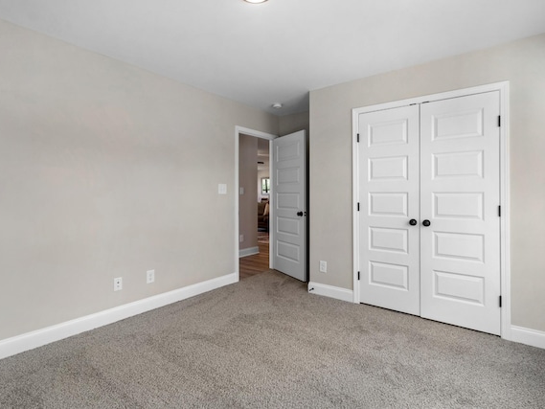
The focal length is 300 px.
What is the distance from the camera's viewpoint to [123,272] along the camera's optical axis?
284cm

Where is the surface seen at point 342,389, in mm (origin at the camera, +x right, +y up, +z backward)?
(412, -1087, -1772)

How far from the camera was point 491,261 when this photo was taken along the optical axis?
2483mm

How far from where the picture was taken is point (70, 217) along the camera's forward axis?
248 centimetres

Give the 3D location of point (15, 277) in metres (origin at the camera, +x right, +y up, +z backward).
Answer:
(-1.85, -0.53, -2.21)

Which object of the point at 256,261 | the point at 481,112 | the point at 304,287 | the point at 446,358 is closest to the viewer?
the point at 446,358

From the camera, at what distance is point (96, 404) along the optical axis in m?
1.66

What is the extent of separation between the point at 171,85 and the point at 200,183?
43.0 inches

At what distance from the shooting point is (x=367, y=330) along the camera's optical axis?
2553 mm

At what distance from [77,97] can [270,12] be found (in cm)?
172

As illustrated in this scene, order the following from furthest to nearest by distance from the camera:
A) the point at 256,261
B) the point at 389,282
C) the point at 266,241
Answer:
the point at 266,241
the point at 256,261
the point at 389,282

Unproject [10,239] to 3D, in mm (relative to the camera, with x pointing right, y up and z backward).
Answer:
(-1872, -253, -2186)

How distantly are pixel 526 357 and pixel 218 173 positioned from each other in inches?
131

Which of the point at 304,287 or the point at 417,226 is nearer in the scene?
the point at 417,226

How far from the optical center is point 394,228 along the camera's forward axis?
9.80 feet

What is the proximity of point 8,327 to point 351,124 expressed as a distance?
3400 millimetres

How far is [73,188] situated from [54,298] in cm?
88

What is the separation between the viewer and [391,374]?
6.32 feet

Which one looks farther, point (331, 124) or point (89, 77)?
point (331, 124)

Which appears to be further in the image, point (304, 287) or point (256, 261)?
point (256, 261)

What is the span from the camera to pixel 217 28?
2229 millimetres

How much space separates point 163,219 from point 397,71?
110 inches

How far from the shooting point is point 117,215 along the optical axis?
279cm
